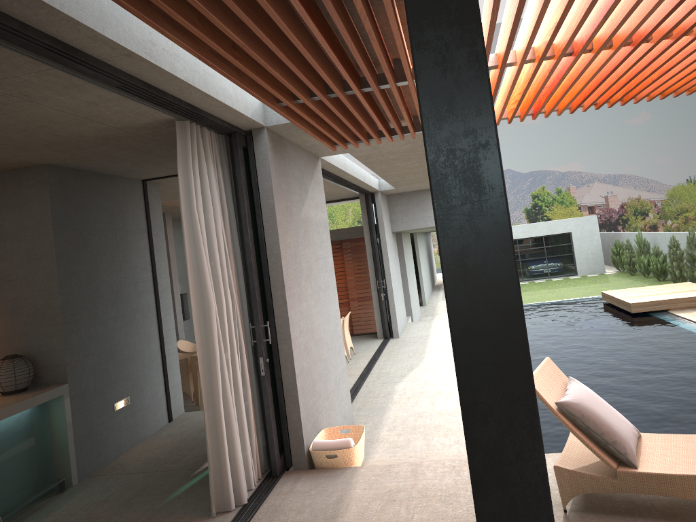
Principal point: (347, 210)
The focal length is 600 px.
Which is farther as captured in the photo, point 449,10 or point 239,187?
point 239,187

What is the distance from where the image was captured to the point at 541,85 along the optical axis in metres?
4.23

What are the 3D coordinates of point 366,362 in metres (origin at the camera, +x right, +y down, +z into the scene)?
(0.32, 2.73, 10.80)

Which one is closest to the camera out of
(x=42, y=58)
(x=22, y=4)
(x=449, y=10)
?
(x=449, y=10)

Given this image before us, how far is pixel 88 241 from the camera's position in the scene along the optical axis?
611 cm

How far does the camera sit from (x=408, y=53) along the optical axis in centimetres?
355

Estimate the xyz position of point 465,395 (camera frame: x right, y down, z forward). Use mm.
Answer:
(194, 306, 996)

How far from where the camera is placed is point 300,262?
230 inches

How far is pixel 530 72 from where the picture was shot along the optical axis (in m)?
3.92

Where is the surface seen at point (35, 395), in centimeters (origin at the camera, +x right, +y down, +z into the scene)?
(-266, 158, 511)

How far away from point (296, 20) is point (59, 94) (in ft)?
5.81

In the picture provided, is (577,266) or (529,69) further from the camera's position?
(577,266)

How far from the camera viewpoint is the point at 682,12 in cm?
308

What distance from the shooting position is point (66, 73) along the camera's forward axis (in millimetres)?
3222

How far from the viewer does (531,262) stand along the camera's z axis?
2942cm

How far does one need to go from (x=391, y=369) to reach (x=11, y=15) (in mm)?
8599

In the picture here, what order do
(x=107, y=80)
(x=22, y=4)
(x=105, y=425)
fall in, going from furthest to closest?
(x=105, y=425)
(x=107, y=80)
(x=22, y=4)

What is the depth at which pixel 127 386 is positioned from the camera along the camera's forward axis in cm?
645

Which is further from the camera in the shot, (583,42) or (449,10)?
(583,42)

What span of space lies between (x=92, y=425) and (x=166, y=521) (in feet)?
5.95

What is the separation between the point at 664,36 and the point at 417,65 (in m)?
2.98

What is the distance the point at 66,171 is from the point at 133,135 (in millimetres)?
1406

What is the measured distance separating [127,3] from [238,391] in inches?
135
